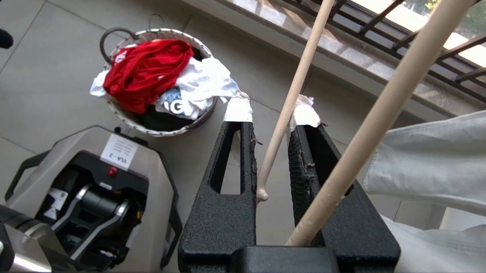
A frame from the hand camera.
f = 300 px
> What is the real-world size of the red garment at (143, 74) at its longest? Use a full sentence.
The length of the red garment at (143, 74) is about 0.26 m.
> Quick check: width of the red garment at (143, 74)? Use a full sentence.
Side to side, the width of the red garment at (143, 74) is about 0.17 m.
